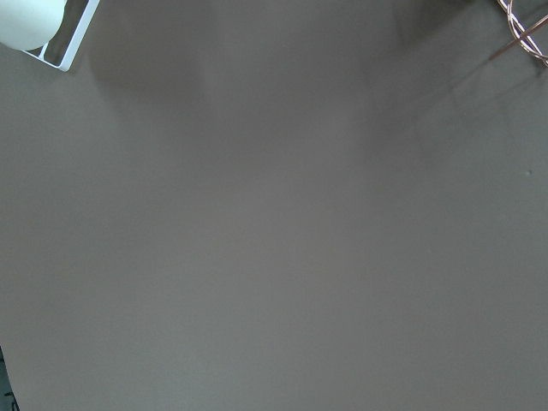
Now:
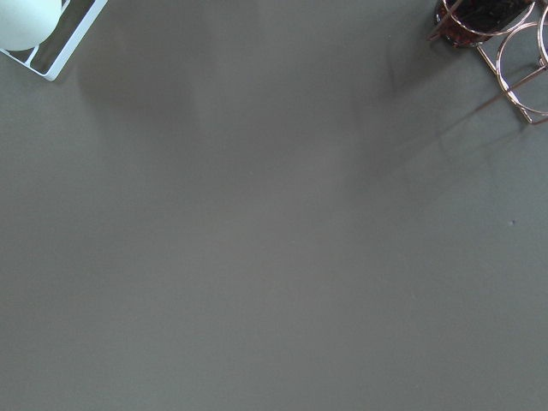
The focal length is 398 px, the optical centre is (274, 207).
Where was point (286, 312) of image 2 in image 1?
[307, 273]
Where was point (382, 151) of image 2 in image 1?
[393, 110]
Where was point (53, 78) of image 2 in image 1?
[67, 68]
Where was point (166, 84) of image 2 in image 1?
[174, 63]
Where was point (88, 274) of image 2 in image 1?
[124, 251]
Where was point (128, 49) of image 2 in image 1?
[134, 31]
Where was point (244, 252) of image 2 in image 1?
[264, 220]
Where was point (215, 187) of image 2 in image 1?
[231, 161]
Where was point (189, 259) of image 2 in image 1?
[213, 230]
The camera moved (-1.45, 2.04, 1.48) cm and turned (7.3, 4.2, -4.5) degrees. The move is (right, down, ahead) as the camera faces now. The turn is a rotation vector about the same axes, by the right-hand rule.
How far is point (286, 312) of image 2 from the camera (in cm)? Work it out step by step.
Match in image 1: (307, 273)
Lens distortion: small
Corrected for the turn = (307, 273) rotated by (-7.3, -4.2, 4.5) degrees = (271, 328)
Parallax in y = 328 - 312 = 16 px
Pixels from centre = 328 - 207 = 121 px
Depth = (focal length * move down - pixels from centre * move ahead) / parallax = (398 * 2.04 - 121 * 1.48) / 16 = (811.92 - 179.08) / 16 = 632.84 / 16 = 39.6 cm
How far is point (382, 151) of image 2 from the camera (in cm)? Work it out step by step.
Match in image 1: (393, 110)
Lens distortion: small
Corrected for the turn = (393, 110) rotated by (-7.3, -4.2, 4.5) degrees = (365, 172)
Parallax in y = 172 - 151 = 21 px
Pixels from centre = 172 - 207 = -35 px
Depth = (focal length * move down - pixels from centre * move ahead) / parallax = (398 * 2.04 - (-35) * 1.48) / 21 = (811.92 - (-51.8)) / 21 = 863.72 / 21 = 41.1 cm
